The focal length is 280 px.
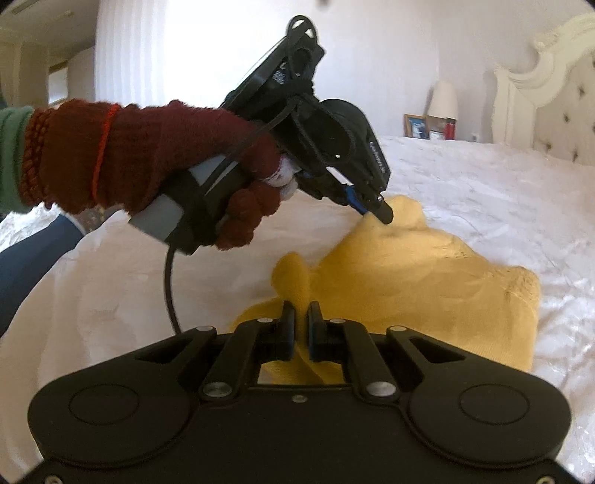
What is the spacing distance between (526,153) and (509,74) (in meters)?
0.497

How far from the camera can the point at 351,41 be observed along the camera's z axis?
3.757 ft

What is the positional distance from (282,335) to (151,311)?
141mm

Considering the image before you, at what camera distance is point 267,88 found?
0.146m

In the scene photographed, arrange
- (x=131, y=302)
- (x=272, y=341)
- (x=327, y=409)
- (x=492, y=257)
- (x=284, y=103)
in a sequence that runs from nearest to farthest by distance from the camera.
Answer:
(x=327, y=409)
(x=272, y=341)
(x=284, y=103)
(x=131, y=302)
(x=492, y=257)

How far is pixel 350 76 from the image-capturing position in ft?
4.106

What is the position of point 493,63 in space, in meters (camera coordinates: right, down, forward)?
(1.025, -0.975, 0.959)

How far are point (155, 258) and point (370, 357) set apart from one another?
0.777 feet

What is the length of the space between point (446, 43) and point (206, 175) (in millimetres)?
1849

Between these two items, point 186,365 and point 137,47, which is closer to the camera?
point 186,365

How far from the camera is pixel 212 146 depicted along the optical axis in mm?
143

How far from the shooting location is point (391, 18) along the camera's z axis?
3.618ft

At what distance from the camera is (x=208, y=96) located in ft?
3.802

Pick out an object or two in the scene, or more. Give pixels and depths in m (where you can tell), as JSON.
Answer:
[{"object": "dark red glove", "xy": [156, 156], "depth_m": 0.128}, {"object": "white bed cover", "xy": [483, 186], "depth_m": 0.460}, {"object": "small yellow knitted garment", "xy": [409, 276]}]

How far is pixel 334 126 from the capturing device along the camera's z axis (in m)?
0.150

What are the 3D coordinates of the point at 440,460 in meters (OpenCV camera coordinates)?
(0.024, 0.038, 0.033)

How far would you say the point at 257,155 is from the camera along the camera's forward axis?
15.5 centimetres

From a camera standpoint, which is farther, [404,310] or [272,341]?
[404,310]
